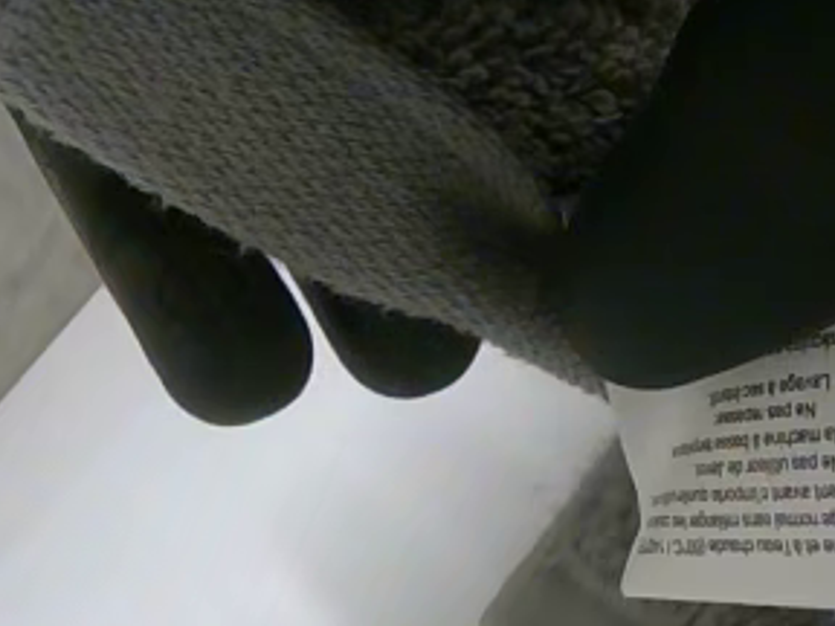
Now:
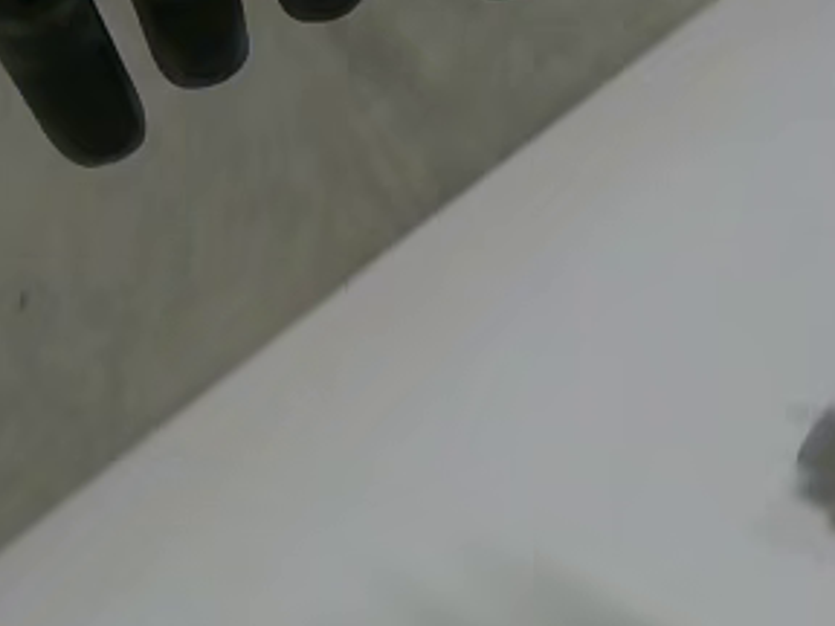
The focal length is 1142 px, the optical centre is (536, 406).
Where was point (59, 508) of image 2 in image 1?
[80, 311]
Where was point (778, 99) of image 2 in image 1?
out of view
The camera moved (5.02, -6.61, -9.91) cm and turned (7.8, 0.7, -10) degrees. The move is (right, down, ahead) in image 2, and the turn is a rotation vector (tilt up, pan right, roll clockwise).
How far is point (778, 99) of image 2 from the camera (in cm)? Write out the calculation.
Match in image 1: out of view, so can't triangulate
Estimated depth ~ 54.9 cm
